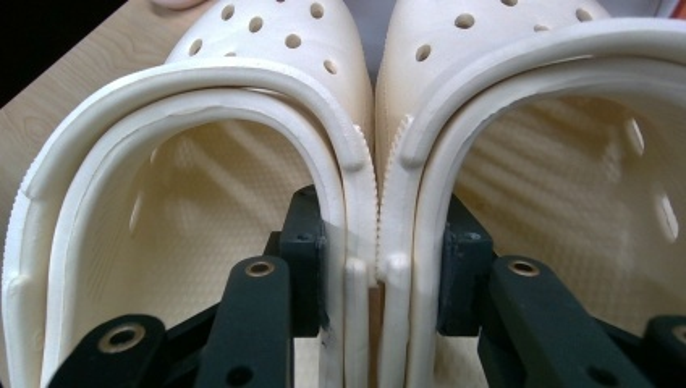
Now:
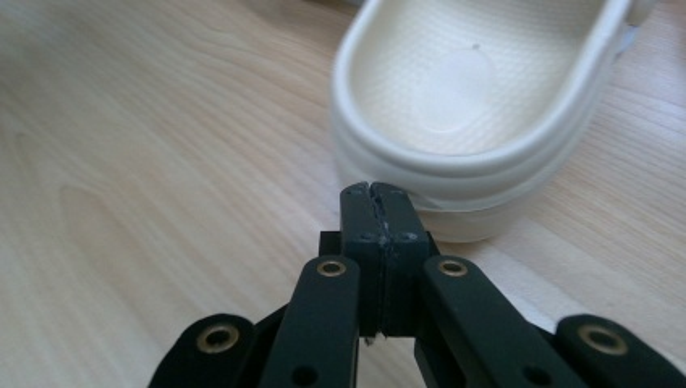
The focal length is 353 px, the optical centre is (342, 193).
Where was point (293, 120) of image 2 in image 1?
hidden
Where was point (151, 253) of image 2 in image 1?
hidden
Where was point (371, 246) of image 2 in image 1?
on the gripper
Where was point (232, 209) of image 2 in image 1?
hidden
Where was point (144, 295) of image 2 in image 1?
hidden
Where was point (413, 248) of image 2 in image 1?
on the gripper
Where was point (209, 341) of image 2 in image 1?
on the gripper
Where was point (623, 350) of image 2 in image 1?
on the gripper
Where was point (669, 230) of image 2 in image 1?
out of view
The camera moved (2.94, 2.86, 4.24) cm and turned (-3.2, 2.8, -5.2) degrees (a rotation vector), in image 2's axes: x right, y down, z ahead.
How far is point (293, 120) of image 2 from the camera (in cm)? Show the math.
In image 1: hidden, so can't triangulate
Depth by eye ≈ 18.6 cm
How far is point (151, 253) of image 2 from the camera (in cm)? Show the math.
In image 1: hidden, so can't triangulate
Depth by eye ≈ 16.5 cm
